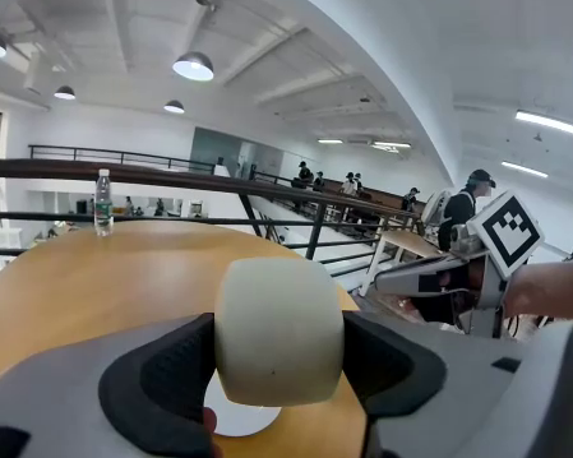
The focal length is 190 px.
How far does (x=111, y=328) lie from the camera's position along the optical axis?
24.9 cm

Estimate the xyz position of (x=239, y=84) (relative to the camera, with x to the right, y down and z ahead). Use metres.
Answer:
(-1.431, -4.512, 4.972)

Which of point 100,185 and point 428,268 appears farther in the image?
point 100,185

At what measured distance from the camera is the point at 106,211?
0.510m

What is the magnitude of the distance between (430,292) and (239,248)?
639mm

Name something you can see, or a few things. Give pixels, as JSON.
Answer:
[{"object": "white disc", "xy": [244, 420]}]

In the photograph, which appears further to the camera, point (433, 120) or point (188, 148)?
point (188, 148)

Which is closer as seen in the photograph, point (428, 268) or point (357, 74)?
point (428, 268)

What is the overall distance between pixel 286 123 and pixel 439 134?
5.718 metres

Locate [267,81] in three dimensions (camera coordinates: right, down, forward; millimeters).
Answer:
(-497, -4217, 4573)

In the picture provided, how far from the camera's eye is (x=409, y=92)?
5.397ft

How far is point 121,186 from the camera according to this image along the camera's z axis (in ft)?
13.123

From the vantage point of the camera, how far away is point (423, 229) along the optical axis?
265.3 cm

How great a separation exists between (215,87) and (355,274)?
6.644 metres

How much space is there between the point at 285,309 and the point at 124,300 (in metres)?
0.424

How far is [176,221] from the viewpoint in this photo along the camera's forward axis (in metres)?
0.821

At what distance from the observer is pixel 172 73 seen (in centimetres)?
410.6

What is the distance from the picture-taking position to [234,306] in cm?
9.3
